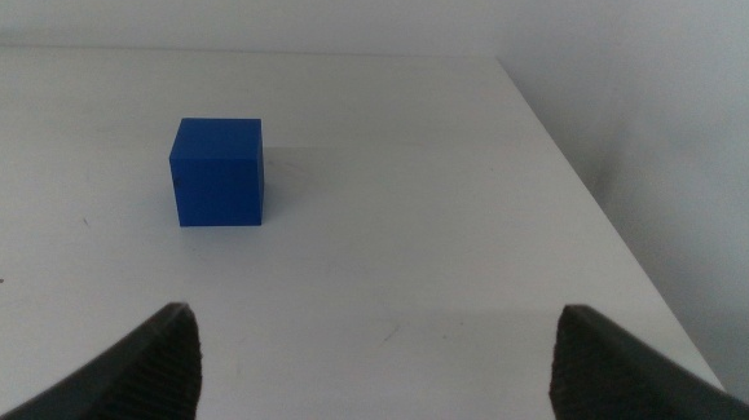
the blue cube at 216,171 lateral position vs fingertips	left 3.5 in
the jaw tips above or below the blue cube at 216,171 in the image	below
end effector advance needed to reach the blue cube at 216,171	9.3 in
